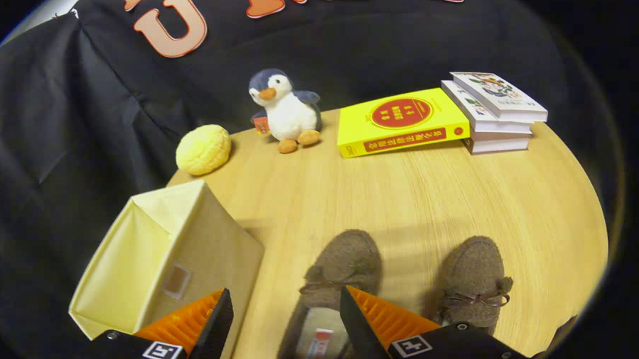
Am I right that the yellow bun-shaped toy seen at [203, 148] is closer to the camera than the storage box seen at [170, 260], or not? No
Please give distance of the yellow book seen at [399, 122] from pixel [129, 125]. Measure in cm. 101.7
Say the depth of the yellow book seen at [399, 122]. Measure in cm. 41.8
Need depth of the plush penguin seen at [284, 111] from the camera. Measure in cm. 49.7
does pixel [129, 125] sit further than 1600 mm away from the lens No
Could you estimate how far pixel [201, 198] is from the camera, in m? 0.232
